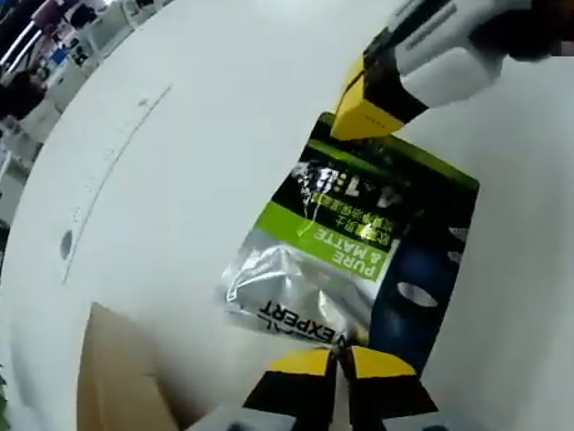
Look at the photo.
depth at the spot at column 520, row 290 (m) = 0.108
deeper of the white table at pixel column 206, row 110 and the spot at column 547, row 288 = white table at pixel column 206, row 110
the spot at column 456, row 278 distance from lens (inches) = 4.9
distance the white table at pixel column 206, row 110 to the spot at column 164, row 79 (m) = 0.149
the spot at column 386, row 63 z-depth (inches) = 3.5
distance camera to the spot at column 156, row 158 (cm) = 24.3
